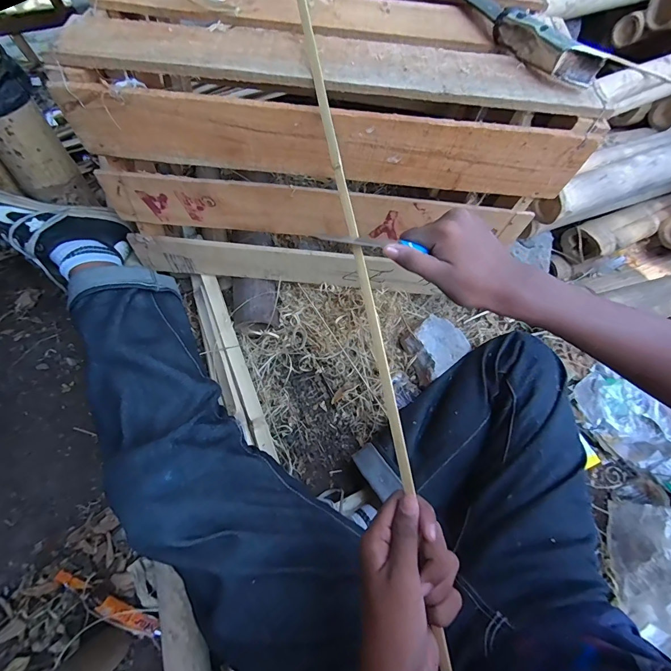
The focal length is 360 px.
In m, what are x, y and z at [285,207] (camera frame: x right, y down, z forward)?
(-0.074, -0.185, 0.497)

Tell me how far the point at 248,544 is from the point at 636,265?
2.838 feet

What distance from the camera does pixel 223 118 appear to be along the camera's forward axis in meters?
0.367

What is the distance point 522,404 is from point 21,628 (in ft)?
2.341

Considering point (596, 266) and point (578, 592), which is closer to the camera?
point (578, 592)

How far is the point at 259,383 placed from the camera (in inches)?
25.05

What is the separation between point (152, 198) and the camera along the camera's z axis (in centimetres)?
48.0

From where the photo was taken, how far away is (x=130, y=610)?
48.6cm

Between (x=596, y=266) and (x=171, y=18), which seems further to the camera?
(x=596, y=266)

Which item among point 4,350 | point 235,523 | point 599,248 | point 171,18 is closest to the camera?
point 235,523

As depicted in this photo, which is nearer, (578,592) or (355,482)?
(578,592)

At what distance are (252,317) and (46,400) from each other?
36.4cm

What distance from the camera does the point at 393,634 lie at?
0.814 feet

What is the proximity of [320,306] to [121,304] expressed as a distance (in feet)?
1.066

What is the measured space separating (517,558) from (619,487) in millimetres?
330

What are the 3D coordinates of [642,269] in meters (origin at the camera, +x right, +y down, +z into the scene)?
(0.612, -0.137, 0.738)

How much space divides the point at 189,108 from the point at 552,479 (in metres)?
0.621

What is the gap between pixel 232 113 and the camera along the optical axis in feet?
1.187

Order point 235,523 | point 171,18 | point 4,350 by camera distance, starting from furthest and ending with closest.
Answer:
point 4,350, point 171,18, point 235,523

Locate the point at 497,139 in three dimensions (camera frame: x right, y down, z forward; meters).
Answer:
(0.174, -0.214, 0.385)

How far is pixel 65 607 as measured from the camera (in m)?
0.473

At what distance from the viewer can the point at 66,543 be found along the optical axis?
0.512 m

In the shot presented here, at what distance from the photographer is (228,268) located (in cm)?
61.2
